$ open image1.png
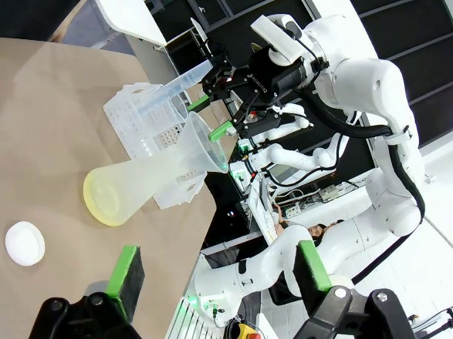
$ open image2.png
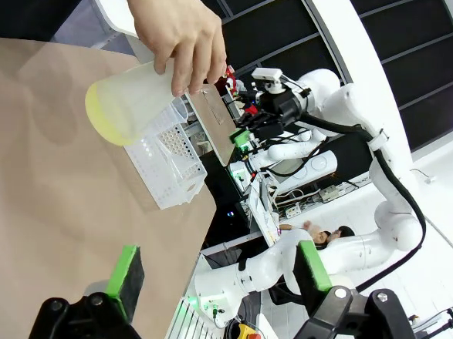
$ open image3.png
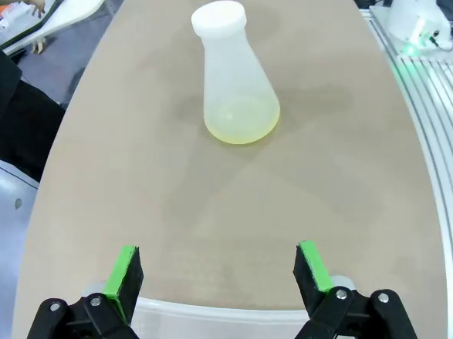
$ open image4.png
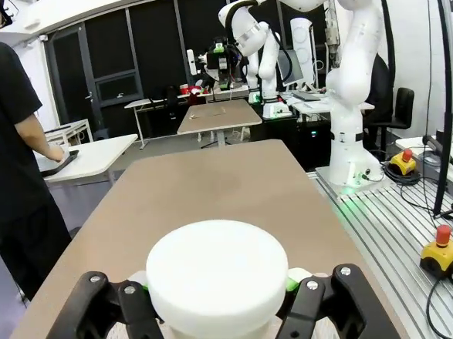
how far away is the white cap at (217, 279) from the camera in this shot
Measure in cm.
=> About 9.1 cm
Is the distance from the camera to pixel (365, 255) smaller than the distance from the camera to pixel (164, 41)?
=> Yep
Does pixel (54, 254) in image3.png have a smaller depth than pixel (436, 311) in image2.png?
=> Yep
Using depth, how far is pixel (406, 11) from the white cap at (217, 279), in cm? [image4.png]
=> About 363.3 cm
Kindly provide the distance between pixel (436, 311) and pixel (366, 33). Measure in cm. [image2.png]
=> About 391.5 cm
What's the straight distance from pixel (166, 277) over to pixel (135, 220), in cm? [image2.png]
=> About 13.0 cm
